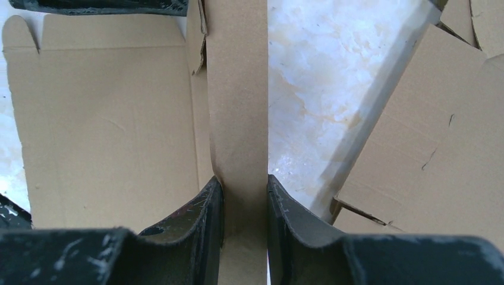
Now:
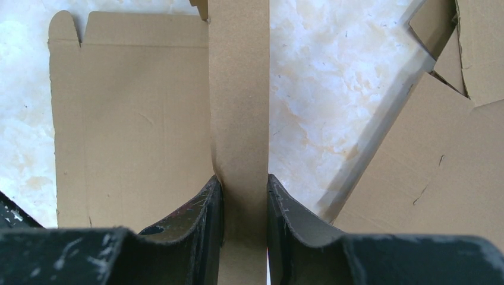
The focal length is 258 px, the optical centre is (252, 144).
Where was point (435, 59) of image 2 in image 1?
[441, 10]
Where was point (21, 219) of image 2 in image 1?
[16, 214]
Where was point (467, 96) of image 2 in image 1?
[478, 47]
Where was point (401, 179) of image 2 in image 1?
[408, 144]
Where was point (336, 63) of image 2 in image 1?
[331, 24]
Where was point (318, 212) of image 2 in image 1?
[322, 186]
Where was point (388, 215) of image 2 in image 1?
[396, 183]
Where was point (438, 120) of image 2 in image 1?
[447, 77]
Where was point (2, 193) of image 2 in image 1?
out of view
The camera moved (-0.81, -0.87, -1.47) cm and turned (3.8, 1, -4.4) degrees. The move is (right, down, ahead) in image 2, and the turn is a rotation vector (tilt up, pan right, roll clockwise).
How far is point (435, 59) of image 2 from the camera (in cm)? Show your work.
Same point in image 1: (441, 10)
Lens distortion: small
Without the rotation = (441, 10) rotated by (-3.8, -1, 4.4) degrees = (437, 46)
Disparity in y = 46 - 59 = -13 px
Pixels from centre = 46 - 144 = -98 px
Depth = (focal length * move down - pixels from centre * move ahead) / disparity = (258 * (-0.87) - (-98) * (-1.47)) / (-13) = (-224.46 - 144.06) / (-13) = -368.52 / (-13) = 28.3 cm
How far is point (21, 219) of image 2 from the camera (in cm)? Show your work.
Same point in image 1: (16, 214)
Lens distortion: small
Without the rotation = (16, 214) rotated by (-3.8, -1, 4.4) degrees = (-2, 215)
Disparity in x = -2 - 21 = -23 px
Pixels from centre = -2 - 252 = -254 px
Depth = (focal length * move right - pixels from centre * move ahead) / disparity = (258 * (-0.81) - (-254) * (-1.47)) / (-23) = (-208.98 - 373.38) / (-23) = -582.36 / (-23) = 25.3 cm
